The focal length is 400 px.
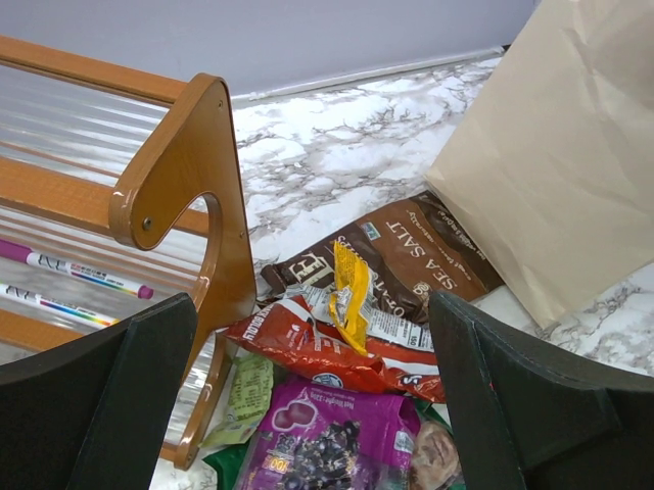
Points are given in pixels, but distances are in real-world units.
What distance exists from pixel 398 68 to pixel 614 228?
0.512m

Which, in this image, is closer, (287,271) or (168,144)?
(168,144)

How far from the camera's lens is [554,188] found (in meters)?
0.397

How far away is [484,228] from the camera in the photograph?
0.500m

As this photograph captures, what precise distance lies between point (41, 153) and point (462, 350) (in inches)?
8.50

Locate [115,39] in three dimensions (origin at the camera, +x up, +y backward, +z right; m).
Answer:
(0.282, -0.528, -0.286)

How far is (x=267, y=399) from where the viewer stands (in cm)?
35.3

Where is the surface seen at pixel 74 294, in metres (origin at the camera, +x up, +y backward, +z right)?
(-0.032, -0.292, -0.189)

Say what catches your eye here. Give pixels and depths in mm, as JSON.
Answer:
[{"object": "orange-red packet", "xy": [297, 341], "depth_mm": 335}, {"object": "purple packet", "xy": [327, 440], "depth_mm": 318}]

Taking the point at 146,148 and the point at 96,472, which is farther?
the point at 146,148

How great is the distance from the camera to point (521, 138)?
415mm

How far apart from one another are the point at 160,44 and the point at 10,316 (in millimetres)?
436

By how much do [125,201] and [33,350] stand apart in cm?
18.4

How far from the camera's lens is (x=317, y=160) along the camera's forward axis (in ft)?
1.972

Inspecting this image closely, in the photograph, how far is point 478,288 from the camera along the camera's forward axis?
49.3 centimetres

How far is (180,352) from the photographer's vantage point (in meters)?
0.132

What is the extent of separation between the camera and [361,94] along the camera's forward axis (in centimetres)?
69.2

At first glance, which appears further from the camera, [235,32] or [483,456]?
[235,32]
